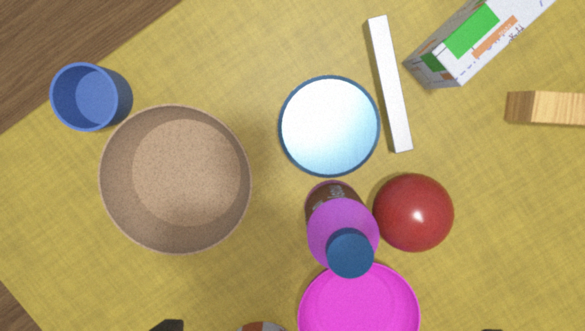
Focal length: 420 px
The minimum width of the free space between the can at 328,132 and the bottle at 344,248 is 0.7 cm.
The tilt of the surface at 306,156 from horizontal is 0°.
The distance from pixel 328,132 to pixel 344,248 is 11.1 cm.
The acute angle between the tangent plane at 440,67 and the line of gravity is 1°.
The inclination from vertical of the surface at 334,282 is 89°.
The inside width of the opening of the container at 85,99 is 5.0 cm.
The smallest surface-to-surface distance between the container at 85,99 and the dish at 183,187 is 0.8 cm.
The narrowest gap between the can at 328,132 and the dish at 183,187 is 2.8 cm.
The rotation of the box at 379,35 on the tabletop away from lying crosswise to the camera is 76°.
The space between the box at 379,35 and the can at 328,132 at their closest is 0.7 cm.
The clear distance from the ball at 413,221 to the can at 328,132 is 2.5 cm.
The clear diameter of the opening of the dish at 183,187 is 12.3 cm.
